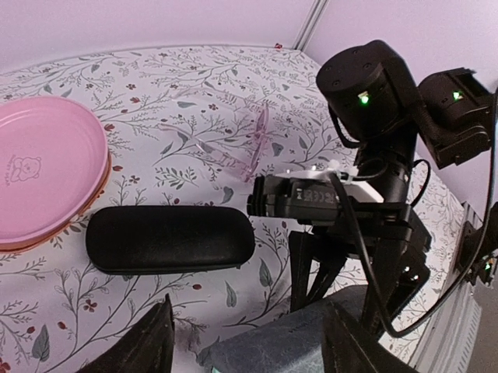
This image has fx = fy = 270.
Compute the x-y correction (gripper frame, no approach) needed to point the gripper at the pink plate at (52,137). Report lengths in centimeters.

23.0 centimetres left; 2.6 centimetres up

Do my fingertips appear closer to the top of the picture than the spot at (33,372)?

yes

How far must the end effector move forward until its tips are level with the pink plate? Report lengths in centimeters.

18.8 centimetres

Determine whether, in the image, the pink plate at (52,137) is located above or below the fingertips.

above

